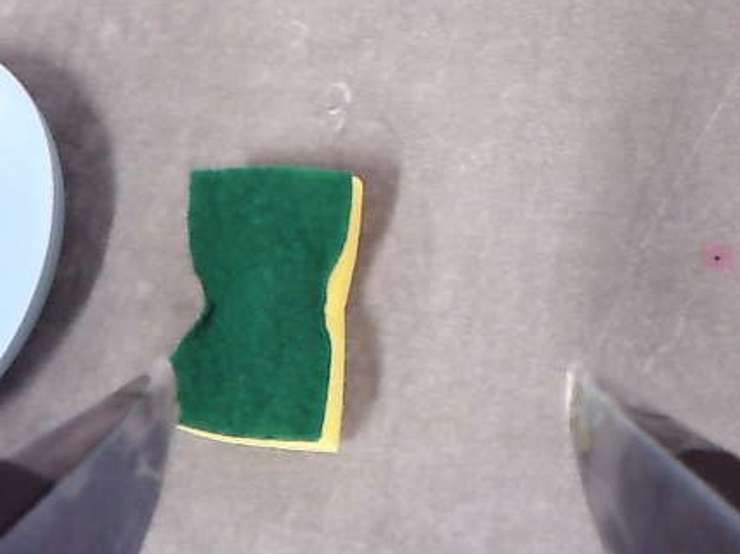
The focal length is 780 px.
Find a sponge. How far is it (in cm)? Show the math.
Position in the image: (259, 364)
Opposite edges: (252, 443), (277, 167)
Size in pixels = √((277 - 252)² + (443 - 167)²) = 277 px
Physical size ≈ 10.0 cm
Depth = focal length · physical size / size in pixels = 780 · 10.0 / 277 = 28.2 cm
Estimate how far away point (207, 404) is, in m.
0.279
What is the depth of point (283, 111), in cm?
33.9
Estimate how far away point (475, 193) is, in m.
0.305
